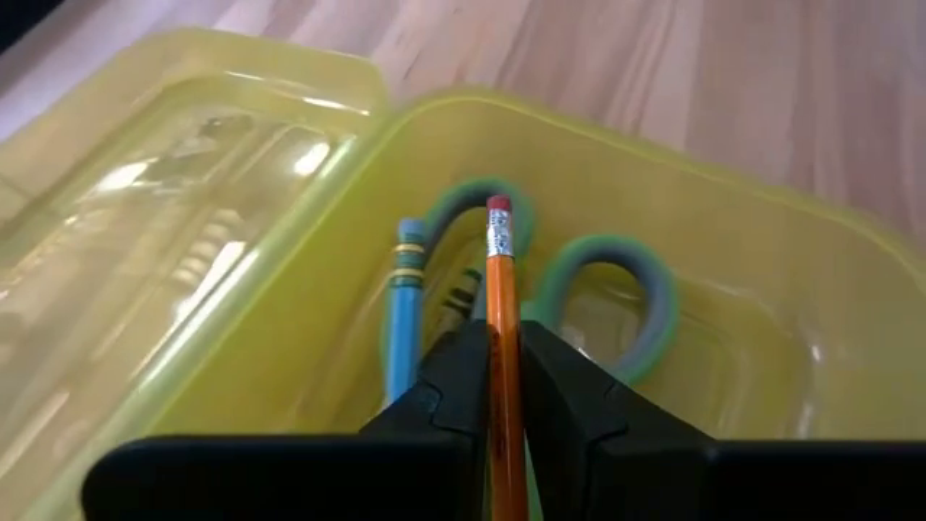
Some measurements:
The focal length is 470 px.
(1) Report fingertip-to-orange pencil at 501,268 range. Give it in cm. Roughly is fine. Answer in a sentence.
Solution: The gap from the gripper tips to the orange pencil at 501,268 is around 2 centimetres.
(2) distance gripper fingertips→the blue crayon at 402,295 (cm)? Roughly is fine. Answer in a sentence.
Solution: The blue crayon at 402,295 sits 3 centimetres from the gripper's fingertips.
